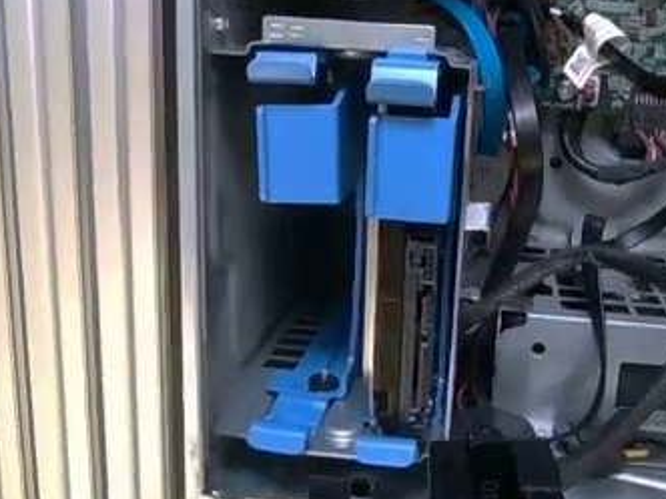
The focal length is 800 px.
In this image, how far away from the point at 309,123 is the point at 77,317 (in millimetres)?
249

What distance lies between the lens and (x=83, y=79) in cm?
38.3

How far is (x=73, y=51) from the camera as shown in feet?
1.243

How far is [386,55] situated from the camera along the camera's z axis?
0.655ft

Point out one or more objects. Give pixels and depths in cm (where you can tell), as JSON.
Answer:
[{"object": "disk", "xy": [418, 321], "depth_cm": 21.2}, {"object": "blue wire", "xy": [464, 9]}]

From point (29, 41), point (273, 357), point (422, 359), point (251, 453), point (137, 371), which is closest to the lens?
point (422, 359)

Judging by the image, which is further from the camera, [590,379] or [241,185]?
[590,379]

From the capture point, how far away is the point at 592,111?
320 mm

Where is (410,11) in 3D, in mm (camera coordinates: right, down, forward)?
(25, -77, 253)

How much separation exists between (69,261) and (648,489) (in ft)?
0.950

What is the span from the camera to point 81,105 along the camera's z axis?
38.6 centimetres

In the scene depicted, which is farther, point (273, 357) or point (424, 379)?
point (273, 357)

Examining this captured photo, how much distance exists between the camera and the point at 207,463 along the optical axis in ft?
0.757

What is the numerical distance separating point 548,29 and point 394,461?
0.146 m

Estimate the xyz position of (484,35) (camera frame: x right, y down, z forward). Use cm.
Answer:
(4.6, -6.5, 23.5)

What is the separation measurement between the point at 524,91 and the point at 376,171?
60mm

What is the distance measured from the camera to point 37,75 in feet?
1.263

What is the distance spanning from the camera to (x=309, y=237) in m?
0.340
